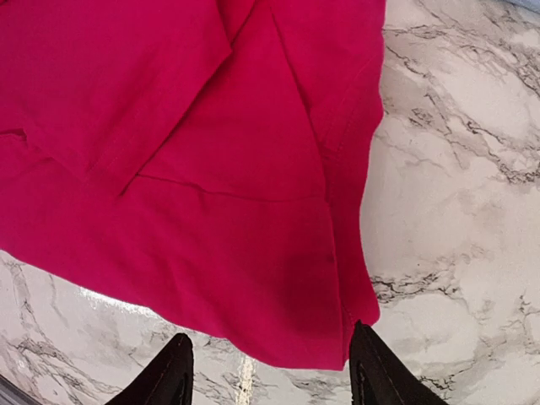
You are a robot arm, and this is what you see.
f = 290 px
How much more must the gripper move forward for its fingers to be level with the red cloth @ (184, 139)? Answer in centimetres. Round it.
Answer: 10 centimetres.
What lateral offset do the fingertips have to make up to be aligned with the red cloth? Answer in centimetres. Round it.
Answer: 4 centimetres left.
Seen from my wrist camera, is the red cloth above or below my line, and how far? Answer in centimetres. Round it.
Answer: 5 centimetres up.
